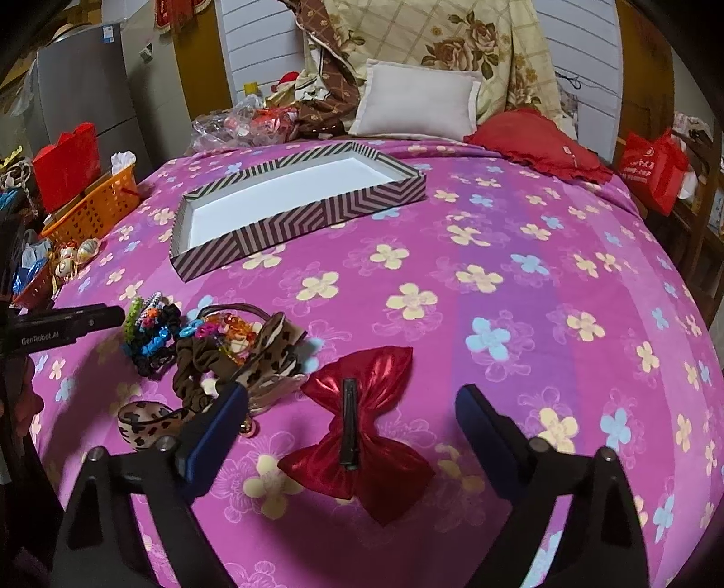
**Question:** Please report the distance between the lens and the spot at pixel [442, 383].
**Answer:** 17.2 centimetres

**Question:** Please report the distance between the lens and the spot at pixel [302, 317].
**Answer:** 22.4 centimetres

**Question:** Please report the distance between the lens and the spot at pixel [225, 396].
**Answer:** 9.1 centimetres

